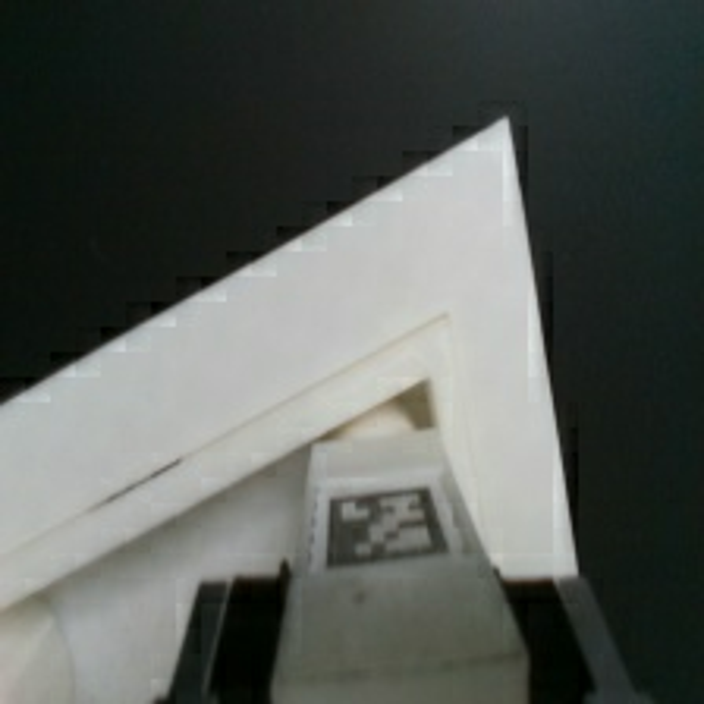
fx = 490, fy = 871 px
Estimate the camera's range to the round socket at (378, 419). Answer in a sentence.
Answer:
The round socket at (378, 419) lies at roughly 130 millimetres from the camera.
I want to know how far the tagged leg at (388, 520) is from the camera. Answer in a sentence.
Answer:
The tagged leg at (388, 520) is at a depth of 80 millimetres.
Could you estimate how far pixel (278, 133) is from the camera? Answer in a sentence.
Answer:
From the look of it, pixel (278, 133) is 143 millimetres from the camera.
